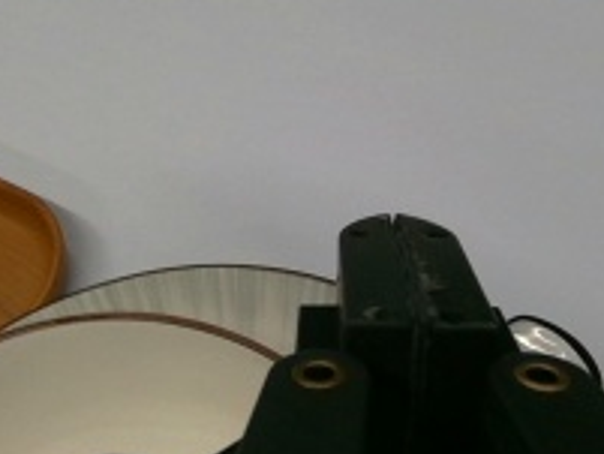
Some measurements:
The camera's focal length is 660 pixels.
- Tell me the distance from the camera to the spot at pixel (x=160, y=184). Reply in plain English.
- The spot at pixel (x=160, y=184) is at a depth of 23.5 cm.
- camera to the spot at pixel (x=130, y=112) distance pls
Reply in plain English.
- The spot at pixel (x=130, y=112) appears at a camera distance of 25.8 cm.
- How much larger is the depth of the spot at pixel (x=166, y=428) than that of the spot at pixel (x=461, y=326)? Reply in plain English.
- The depth of the spot at pixel (x=166, y=428) minus the depth of the spot at pixel (x=461, y=326) comes out to 4.0 cm.
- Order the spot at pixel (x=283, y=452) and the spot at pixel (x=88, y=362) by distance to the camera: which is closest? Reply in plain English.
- Measured from the camera, the closer of the spot at pixel (x=283, y=452) and the spot at pixel (x=88, y=362) is the spot at pixel (x=283, y=452).
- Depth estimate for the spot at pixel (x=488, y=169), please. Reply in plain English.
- Relative to the camera, the spot at pixel (x=488, y=169) sits at a depth of 23.5 cm.
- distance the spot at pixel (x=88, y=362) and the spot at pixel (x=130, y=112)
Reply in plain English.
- Measured point to point, the spot at pixel (x=88, y=362) and the spot at pixel (x=130, y=112) are 15.4 cm apart.
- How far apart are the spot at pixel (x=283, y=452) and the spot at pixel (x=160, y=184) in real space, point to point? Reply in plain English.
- The actual distance between the spot at pixel (x=283, y=452) and the spot at pixel (x=160, y=184) is close to 18.3 cm.
